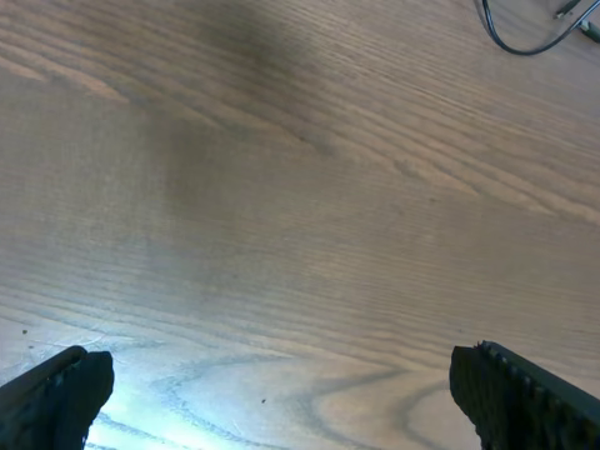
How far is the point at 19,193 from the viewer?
0.951 ft

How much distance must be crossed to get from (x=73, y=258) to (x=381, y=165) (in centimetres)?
27.6

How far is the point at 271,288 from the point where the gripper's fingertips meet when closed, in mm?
251

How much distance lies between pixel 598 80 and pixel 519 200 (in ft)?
0.643

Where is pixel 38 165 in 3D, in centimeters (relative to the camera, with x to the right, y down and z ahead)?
(-19.7, -4.5, 29.5)

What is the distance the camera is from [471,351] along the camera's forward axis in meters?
0.091

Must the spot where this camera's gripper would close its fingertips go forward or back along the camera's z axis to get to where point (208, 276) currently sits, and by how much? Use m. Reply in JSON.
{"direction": "forward", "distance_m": 0.233}

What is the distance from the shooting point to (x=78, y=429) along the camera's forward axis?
8.3cm

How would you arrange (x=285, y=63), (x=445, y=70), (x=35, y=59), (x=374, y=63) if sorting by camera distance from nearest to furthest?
1. (x=35, y=59)
2. (x=285, y=63)
3. (x=374, y=63)
4. (x=445, y=70)

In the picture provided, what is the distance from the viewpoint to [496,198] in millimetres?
427

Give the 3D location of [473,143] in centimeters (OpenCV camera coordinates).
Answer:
(17.8, -8.4, 42.4)

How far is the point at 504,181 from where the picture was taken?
0.432 metres

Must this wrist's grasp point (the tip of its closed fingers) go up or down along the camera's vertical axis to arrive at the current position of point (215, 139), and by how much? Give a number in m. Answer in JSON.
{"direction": "up", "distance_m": 0.106}

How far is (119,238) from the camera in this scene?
0.309 m

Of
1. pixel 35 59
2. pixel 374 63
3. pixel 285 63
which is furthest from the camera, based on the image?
pixel 374 63

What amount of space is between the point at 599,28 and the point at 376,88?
12.67 inches

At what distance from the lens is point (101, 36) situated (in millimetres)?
317

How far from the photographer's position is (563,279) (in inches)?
17.57

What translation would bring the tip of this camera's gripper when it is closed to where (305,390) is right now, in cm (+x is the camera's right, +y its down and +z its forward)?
(0.9, 10.8, 25.1)

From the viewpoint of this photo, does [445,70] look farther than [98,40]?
Yes

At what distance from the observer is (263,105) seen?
1.165 ft

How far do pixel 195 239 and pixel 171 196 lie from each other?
3.9cm

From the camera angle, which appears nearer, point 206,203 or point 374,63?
point 206,203

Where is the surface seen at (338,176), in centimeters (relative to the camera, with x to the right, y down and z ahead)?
(3.4, -4.4, 37.2)

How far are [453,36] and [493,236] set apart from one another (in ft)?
0.695

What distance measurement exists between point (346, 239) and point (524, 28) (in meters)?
0.325
